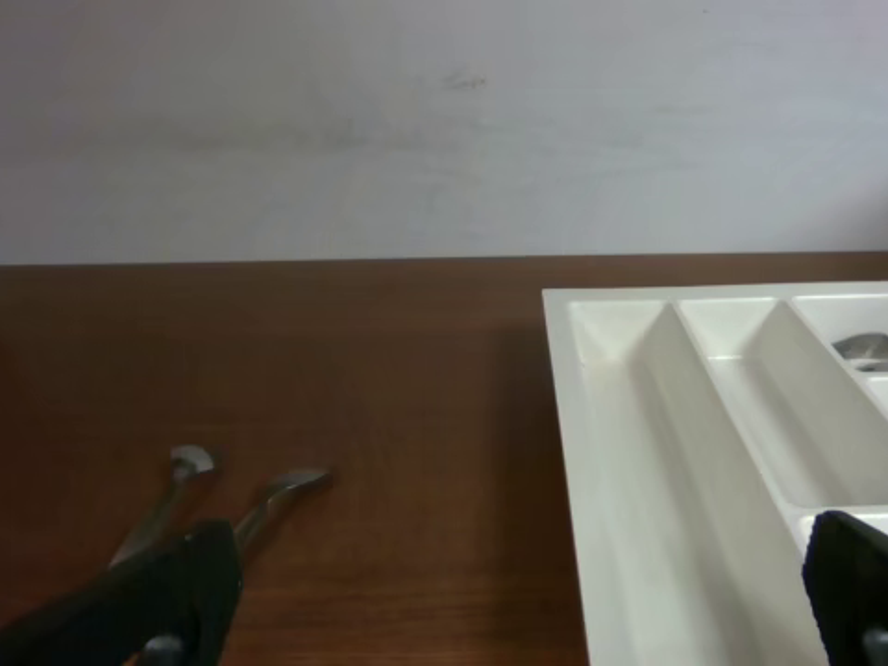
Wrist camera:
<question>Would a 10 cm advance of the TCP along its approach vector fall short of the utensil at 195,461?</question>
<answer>yes</answer>
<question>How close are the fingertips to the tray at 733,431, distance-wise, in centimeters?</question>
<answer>24.0</answer>
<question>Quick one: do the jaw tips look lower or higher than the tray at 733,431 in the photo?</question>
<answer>lower</answer>
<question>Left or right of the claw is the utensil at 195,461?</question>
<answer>left</answer>
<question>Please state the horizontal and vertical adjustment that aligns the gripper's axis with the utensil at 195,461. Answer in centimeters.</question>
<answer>19.6 to the left / 15.0 down</answer>
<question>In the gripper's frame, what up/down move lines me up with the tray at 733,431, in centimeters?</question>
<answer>10.9 down</answer>
